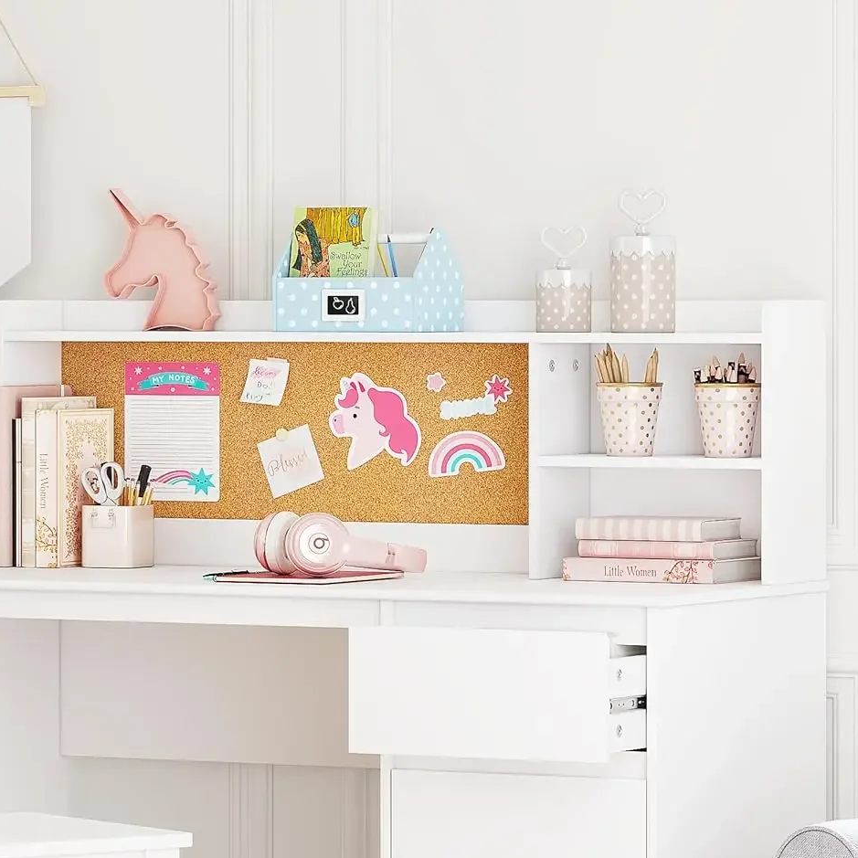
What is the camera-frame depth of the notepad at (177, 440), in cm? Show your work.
Edges: (171, 361), (171, 500)
Actual size across the line of sight: about 22.5 cm
Size in pixels = 500 - 361 = 139 px
Focal length: about 4090 px
Depth = focal length * actual size / size in pixels = 4090 * 22.5 / 139 = 662.1 cm
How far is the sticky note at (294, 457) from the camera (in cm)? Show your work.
Edges: (279, 428), (299, 489)
Actual size across the line of sight: about 10.2 cm
Size in pixels = sqrt((299 - 279)^2 + (489 - 428)^2) = 64 px
Depth = focal length * actual size / size in pixels = 4090 * 10.2 / 64 = 651.8 cm
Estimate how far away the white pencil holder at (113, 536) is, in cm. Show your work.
Edges: (81, 536), (154, 536)
Actual size across the line of sight: about 11.5 cm
Size in pixels = 154 - 81 = 73 px
Depth = focal length * actual size / size in pixels = 4090 * 11.5 / 73 = 644.3 cm
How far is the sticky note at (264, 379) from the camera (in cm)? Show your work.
Edges: (241, 401), (287, 361)
Actual size across the line of sight: about 9.8 cm
Size in pixels = sqrt((287 - 241)^2 + (401 - 361)^2) = 61 px
Depth = focal length * actual size / size in pixels = 4090 * 9.8 / 61 = 657.1 cm
